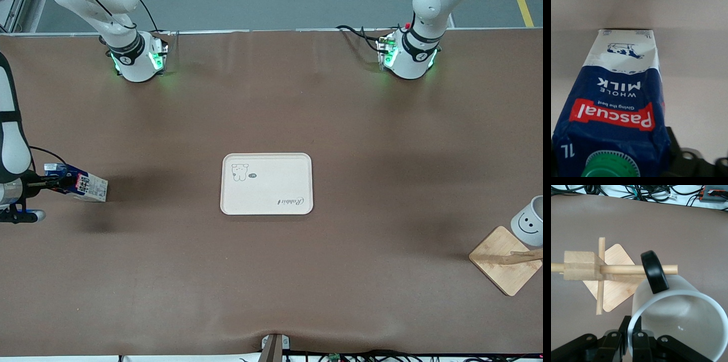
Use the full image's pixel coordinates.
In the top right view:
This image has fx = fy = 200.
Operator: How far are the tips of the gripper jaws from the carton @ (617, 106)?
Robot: 1.4 in
